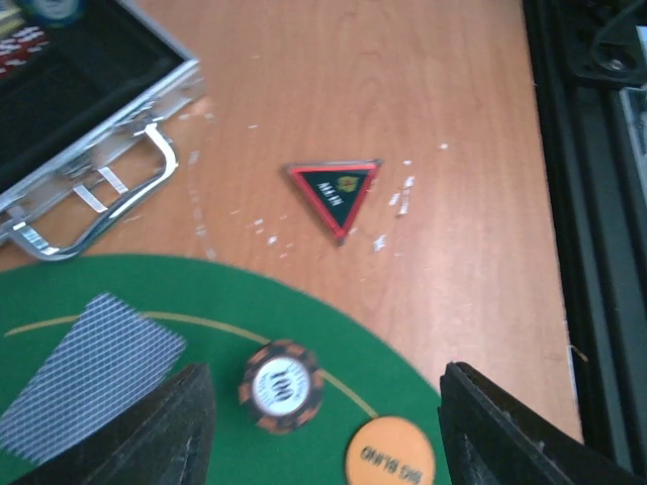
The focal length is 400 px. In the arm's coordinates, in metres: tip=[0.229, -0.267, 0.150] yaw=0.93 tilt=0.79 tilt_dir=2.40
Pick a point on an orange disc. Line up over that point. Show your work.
Orange disc: at (389, 452)
Where the gripper would land: (304, 388)
Gap right in the image ~ 0.050 m
Gap up in the image ~ -0.034 m
Image right, in the arm's axes = (cos(yaw), sin(yaw)) = (cos(0.93), sin(0.93)) = (0.598, 0.802)
Image up, in the arm's axes = (-sin(yaw), cos(yaw)) = (-0.802, 0.598)
Move = gap right * image right + gap up * image up = 0.050 * (0.598, 0.802) + (-0.034) * (-0.802, 0.598) = (0.057, 0.020) m
Goal = tip + move = (0.229, -0.267) + (0.057, 0.020) = (0.286, -0.247) m
Length of the move = sqrt(0.057**2 + 0.020**2) = 0.060 m
Already lined up (within 0.02 m)? 0.060 >= 0.02, so no
